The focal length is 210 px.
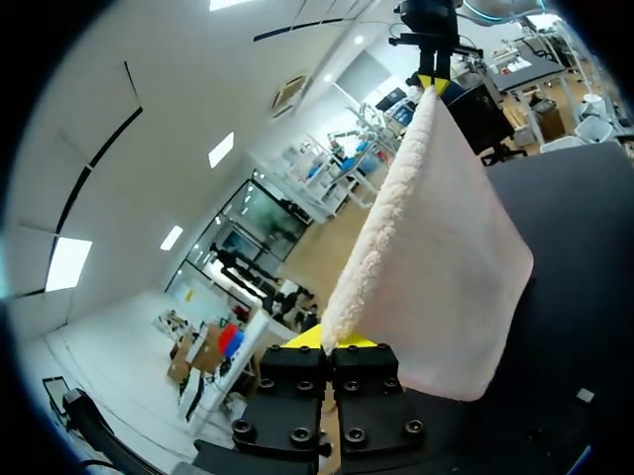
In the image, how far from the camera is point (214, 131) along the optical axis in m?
2.131

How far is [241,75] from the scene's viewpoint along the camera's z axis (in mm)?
1583

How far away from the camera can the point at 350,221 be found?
3402mm

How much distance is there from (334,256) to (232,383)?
216.3 centimetres

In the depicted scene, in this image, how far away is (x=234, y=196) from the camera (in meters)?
4.440

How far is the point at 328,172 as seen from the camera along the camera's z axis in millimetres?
3992

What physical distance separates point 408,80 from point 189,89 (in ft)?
12.221

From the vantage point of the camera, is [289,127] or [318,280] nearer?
[318,280]

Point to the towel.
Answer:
(436,256)

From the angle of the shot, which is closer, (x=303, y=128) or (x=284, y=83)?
(x=284, y=83)

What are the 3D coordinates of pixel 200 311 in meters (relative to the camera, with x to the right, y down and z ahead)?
(-2.846, 1.518, 4.031)

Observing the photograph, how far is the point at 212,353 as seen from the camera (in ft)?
6.715

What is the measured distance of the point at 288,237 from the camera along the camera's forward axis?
4971mm

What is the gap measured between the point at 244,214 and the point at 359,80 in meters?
4.082

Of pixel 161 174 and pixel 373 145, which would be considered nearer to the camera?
pixel 161 174

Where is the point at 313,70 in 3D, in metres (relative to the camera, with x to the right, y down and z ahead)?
(-0.194, -2.962, 2.644)

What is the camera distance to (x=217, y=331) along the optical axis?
2.477 metres

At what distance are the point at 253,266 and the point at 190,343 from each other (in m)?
1.426
